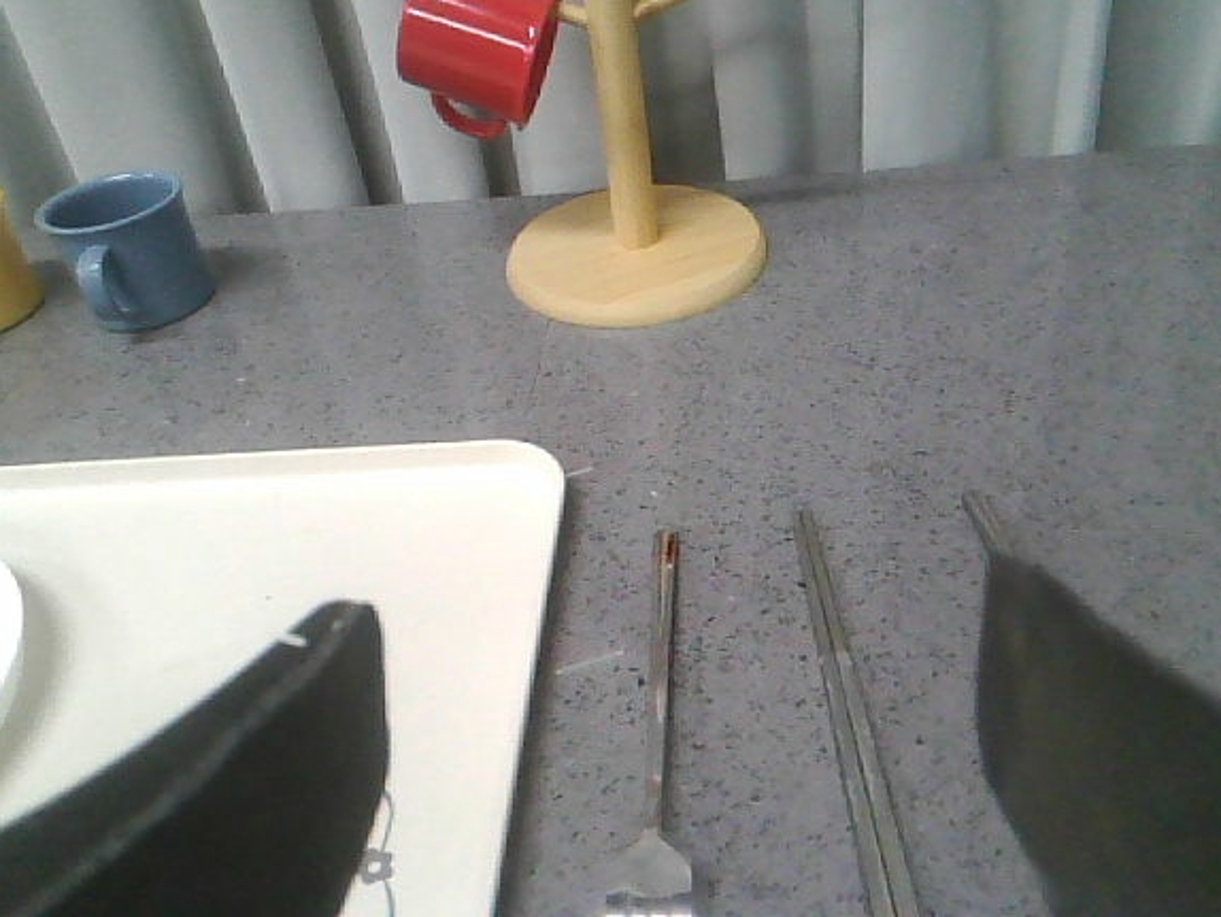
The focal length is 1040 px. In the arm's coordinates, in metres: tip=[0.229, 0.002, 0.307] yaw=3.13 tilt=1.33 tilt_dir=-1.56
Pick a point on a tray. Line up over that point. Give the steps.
Tray: pixel (166, 567)
Going straight down, the gripper lands: below the image
Gap right in the image ≈ -0.232 m
Gap up in the image ≈ 0.232 m
Image right, in the arm's axes = (cos(yaw), sin(yaw)) = (cos(3.13), sin(3.13)) = (-1.000, 0.012)
Image up, in the arm's axes = (-sin(yaw), cos(yaw)) = (-0.012, -1.000)
Move = gap right × image right + gap up × image up = -0.232 × (-1.000, 0.012) + 0.232 × (-0.012, -1.000) = (0.229, -0.235) m
Goal = tip + move = (0.229, 0.002) + (0.229, -0.235) = (0.458, -0.233) m
Length of the move = √(0.229² + (-0.235)²) = 0.328 m
Lined up before the move (within 0.02 m)? 0.328 ≥ 0.02, so no
